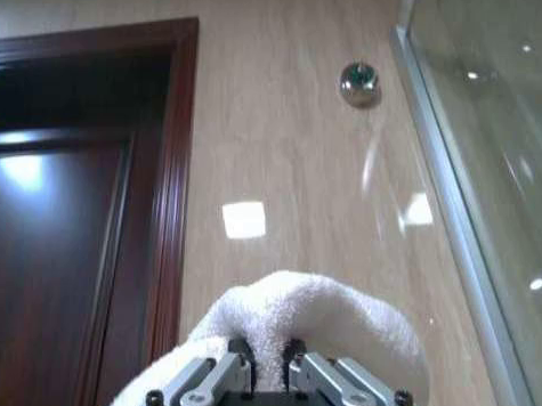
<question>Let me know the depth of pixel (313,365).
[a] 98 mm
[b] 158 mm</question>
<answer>[b]</answer>
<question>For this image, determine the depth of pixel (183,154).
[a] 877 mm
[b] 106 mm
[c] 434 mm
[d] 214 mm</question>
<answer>[a]</answer>
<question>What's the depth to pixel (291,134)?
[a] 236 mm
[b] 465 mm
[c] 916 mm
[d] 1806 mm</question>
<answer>[c]</answer>
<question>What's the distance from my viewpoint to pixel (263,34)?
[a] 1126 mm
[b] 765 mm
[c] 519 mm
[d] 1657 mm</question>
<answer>[a]</answer>
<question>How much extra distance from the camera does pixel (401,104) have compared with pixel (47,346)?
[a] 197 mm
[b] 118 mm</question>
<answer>[a]</answer>
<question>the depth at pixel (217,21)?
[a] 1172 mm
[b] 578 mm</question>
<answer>[a]</answer>
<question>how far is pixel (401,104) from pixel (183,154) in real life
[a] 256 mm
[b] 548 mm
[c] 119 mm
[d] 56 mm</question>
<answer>[b]</answer>
